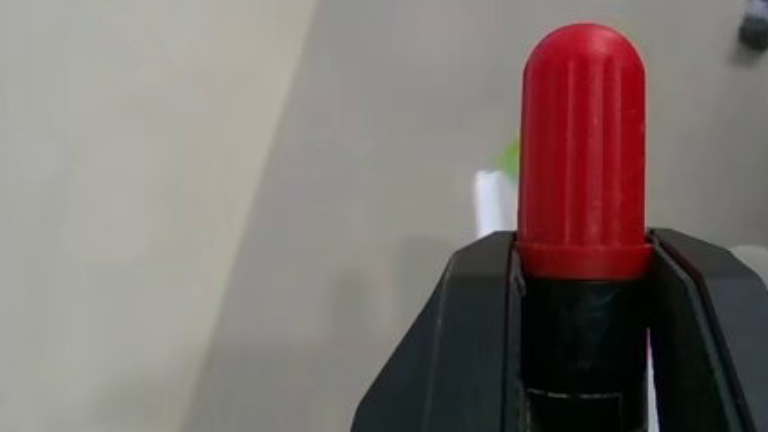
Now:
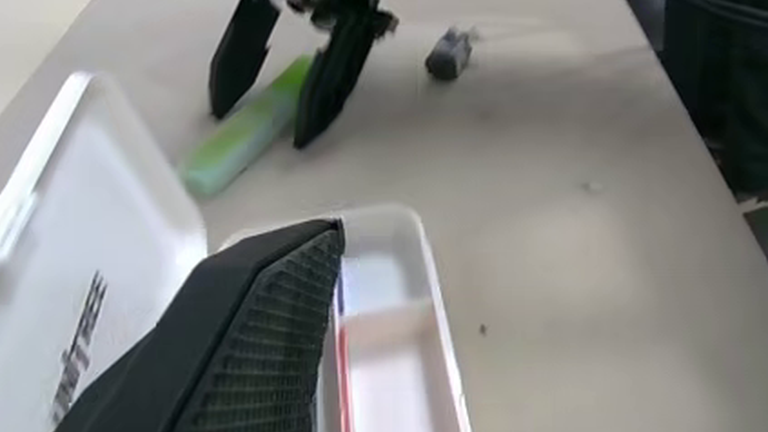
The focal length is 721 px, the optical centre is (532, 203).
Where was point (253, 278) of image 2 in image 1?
on the gripper
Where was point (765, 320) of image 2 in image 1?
out of view
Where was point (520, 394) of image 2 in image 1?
out of view
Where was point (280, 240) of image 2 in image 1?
on the gripper
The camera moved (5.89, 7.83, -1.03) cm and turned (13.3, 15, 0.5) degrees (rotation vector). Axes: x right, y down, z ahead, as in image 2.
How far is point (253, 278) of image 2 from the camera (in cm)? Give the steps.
In image 1: it moves with the camera, so can't triangulate
Depth ≈ 7.5 cm
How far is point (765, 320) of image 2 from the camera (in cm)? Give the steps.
In image 1: out of view, so can't triangulate
Depth ≈ 28.6 cm
